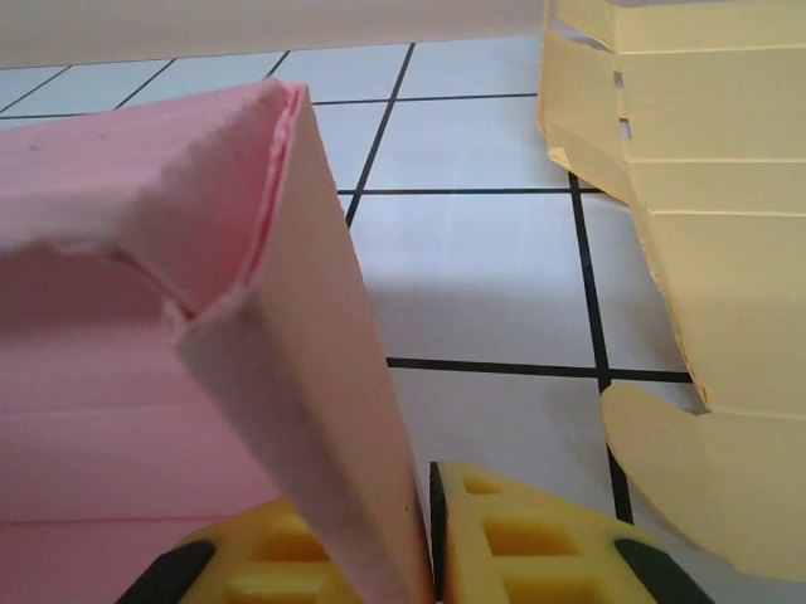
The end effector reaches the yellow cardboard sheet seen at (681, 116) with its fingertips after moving 14 cm right, 5 cm up and 19 cm forward.
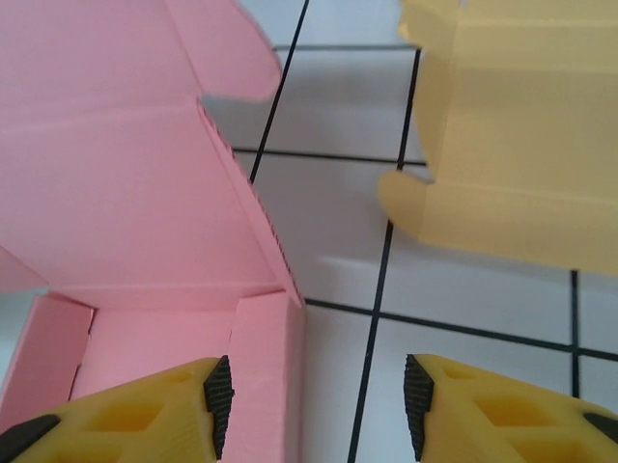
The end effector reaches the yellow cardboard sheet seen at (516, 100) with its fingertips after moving 13 cm right, 4 cm up and 19 cm forward.
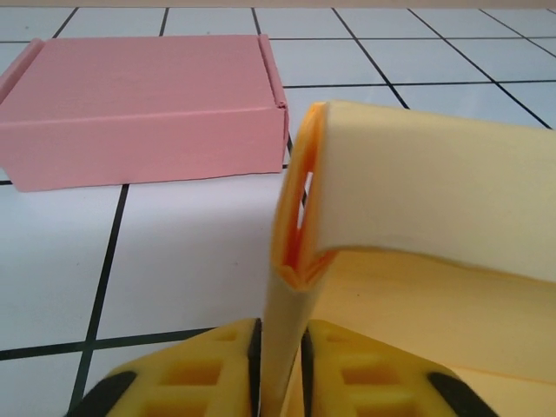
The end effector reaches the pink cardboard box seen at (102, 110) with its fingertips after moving 9 cm left, 4 cm up and 11 cm forward.
